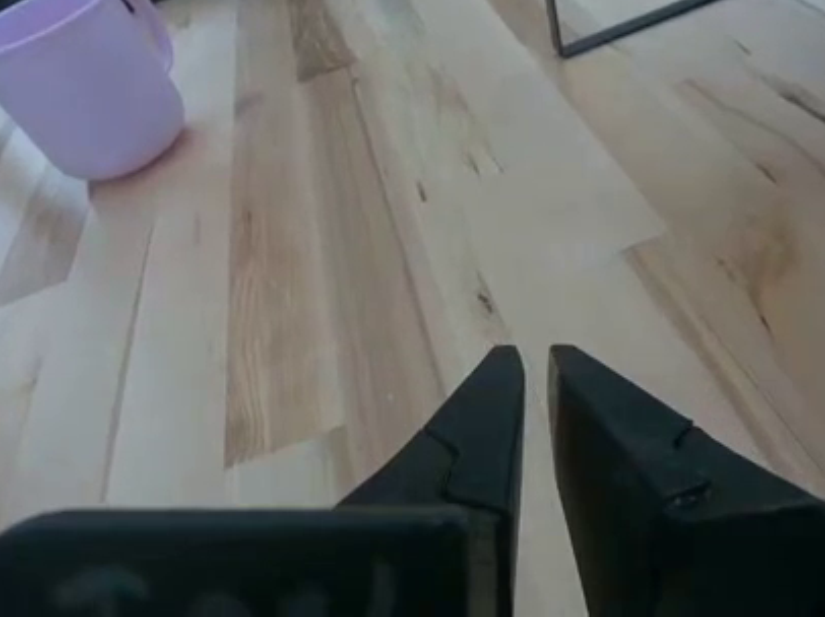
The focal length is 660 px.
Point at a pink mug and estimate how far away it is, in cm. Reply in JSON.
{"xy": [68, 57], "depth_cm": 33.4}
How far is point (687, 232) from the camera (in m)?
0.240
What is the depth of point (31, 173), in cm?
42.9
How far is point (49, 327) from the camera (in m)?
0.302
